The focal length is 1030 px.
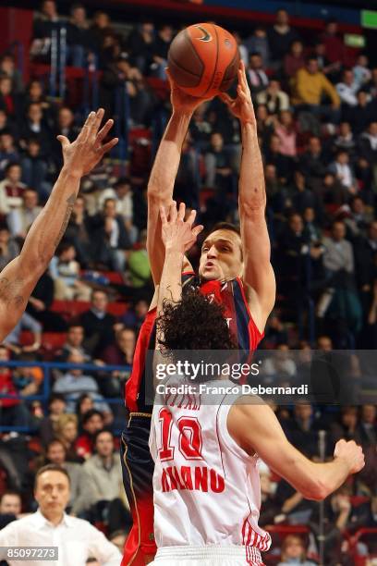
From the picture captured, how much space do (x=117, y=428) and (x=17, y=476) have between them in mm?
1392

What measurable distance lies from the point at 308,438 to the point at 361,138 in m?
7.11

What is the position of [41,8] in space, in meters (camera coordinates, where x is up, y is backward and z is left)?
(4.14, -15.59, 2.23)

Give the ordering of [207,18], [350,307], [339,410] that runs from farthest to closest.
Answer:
[207,18] → [350,307] → [339,410]

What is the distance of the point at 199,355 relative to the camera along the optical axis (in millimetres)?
3520

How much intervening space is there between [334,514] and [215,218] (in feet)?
15.7

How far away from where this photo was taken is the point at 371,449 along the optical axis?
29.2 ft

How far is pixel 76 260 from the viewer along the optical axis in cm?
1111

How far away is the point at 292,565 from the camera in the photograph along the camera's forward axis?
7.61 metres

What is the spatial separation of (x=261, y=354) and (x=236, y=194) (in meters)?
2.95

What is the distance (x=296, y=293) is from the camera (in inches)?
480

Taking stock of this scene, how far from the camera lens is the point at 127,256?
11344 millimetres

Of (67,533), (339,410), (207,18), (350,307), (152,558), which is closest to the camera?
(152,558)

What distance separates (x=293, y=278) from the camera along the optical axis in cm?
1229

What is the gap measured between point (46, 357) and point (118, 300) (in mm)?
1555

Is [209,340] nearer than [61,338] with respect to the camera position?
Yes

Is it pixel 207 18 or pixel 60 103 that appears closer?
pixel 60 103

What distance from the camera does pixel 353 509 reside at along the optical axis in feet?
26.6

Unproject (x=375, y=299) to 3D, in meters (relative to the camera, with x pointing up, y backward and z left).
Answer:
(-0.19, -12.26, -2.22)

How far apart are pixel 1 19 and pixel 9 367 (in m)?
7.91

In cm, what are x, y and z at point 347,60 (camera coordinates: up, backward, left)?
(377, -1748, -270)

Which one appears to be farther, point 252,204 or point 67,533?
point 67,533

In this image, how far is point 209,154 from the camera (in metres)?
12.9
